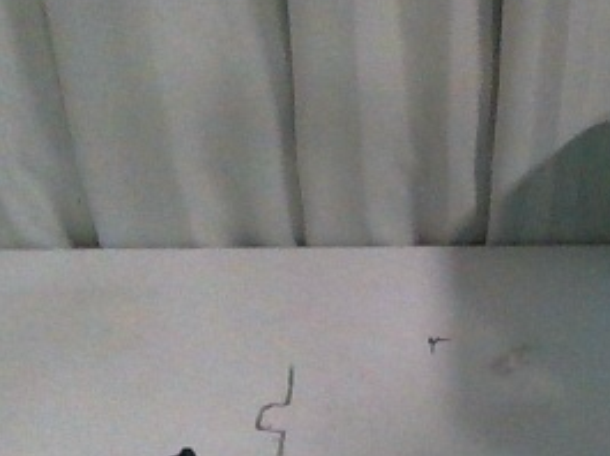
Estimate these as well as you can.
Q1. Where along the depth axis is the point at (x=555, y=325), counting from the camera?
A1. 522 millimetres

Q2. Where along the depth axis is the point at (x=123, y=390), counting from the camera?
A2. 511 millimetres

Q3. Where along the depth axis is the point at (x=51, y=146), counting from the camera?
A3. 615 millimetres

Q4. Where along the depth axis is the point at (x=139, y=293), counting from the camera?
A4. 593 millimetres

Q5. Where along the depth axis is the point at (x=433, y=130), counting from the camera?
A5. 567 millimetres

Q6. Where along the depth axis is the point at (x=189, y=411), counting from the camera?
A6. 490 millimetres

